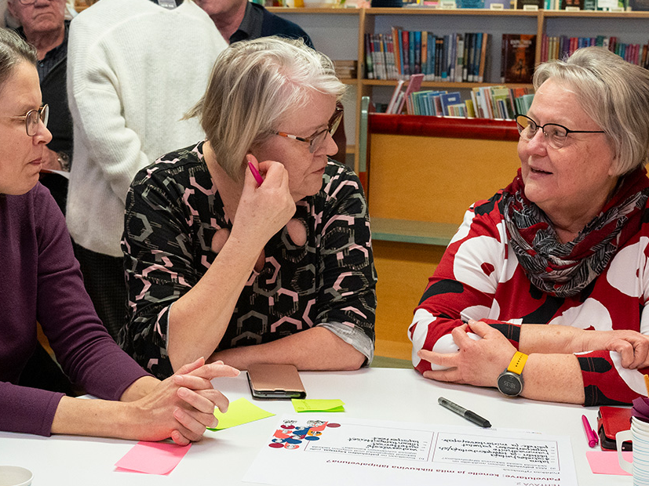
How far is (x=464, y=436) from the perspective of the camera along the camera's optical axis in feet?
4.98

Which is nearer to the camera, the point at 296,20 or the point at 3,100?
the point at 3,100

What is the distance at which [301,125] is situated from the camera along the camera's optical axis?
193 centimetres

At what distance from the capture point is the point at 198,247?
199cm

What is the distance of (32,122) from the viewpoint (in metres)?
1.72

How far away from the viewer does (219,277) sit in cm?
182

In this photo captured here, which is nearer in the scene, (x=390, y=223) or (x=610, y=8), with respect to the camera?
(x=390, y=223)

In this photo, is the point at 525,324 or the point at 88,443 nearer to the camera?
the point at 88,443

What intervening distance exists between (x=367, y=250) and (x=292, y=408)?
543 mm

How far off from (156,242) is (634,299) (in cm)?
98

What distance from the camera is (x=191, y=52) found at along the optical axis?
2748 millimetres

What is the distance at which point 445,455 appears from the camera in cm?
143

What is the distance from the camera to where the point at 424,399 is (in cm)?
170

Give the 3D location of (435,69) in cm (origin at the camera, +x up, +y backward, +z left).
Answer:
(130, -707, -82)

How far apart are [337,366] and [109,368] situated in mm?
452

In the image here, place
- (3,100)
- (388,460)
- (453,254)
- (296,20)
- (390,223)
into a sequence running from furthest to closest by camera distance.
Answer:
(296,20), (390,223), (453,254), (3,100), (388,460)

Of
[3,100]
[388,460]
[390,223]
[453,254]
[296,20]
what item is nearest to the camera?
[388,460]

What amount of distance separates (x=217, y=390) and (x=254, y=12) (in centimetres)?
247

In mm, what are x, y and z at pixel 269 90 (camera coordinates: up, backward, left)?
(314, -1913, 114)

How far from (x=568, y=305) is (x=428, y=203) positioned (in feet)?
6.44

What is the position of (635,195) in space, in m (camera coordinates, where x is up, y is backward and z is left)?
(0.10, -1.93, -0.62)

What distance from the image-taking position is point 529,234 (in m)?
1.96

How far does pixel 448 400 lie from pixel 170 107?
1458mm
